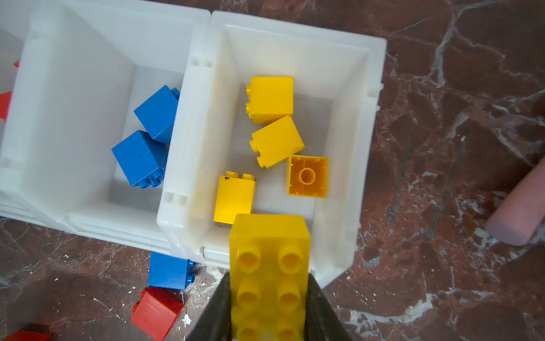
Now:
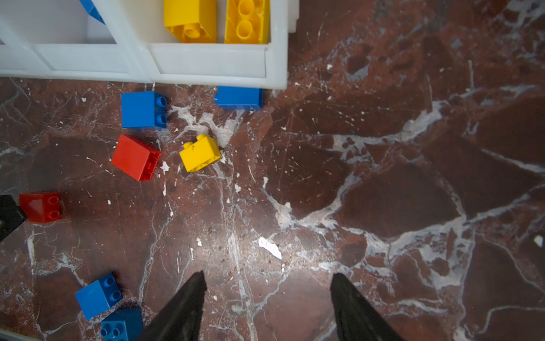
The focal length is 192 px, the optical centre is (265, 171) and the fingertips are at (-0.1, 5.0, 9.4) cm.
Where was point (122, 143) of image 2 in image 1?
[146, 302]
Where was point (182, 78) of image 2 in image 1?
[225, 266]
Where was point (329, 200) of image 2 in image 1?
out of view
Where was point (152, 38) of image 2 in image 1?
[201, 233]
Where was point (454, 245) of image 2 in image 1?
out of view
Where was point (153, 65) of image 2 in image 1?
[197, 252]
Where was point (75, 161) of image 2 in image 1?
[78, 301]
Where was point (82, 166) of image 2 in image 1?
[86, 307]
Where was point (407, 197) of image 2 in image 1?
out of view
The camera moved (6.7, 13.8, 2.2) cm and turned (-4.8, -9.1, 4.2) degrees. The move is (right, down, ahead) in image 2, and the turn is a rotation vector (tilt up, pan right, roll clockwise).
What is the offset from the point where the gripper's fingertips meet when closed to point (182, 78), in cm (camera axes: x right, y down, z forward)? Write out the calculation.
Match in image 1: (225, 266)
Lens distortion: small, but non-square pixels can throw off triangulation
Estimated depth: about 15.9 cm
Right of the camera: about -6.9 cm
Down from the camera: about -7.2 cm
Offset = (right, down, depth) - fingertips = (-6.9, -7.2, 15.9) - (-0.1, 5.0, 9.4) = (-6.8, -12.2, 6.5) cm
Between the fingers? no
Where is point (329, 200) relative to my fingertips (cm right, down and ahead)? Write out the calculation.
Match in image 1: out of view, so can't triangulate
Estimated depth: about 17.0 cm
Right of the camera: about 5.7 cm
Down from the camera: about 2.4 cm
Offset = (right, down, depth) - fingertips = (5.7, 2.4, 17.0) - (-0.1, 5.0, 9.4) = (5.8, -2.6, 7.6) cm
Between the fingers? no
